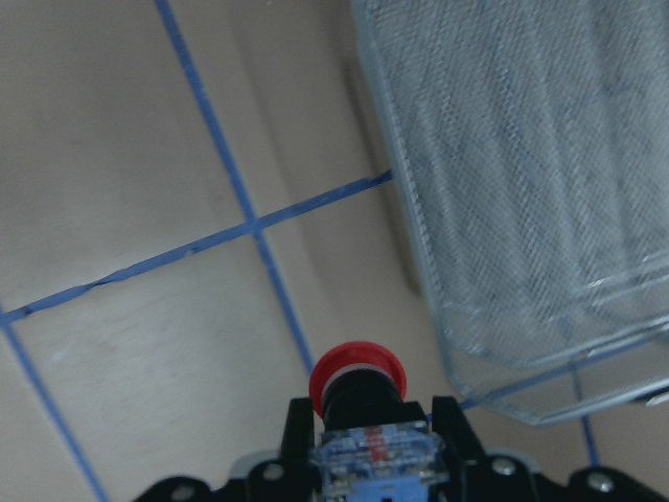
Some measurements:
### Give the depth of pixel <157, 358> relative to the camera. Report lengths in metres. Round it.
0.43

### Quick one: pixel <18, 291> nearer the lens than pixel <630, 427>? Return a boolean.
True

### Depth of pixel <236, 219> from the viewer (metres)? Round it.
0.41

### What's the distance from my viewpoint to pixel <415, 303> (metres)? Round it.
0.44

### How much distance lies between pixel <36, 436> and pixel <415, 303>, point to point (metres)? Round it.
0.36

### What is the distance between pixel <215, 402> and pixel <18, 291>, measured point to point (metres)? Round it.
0.19

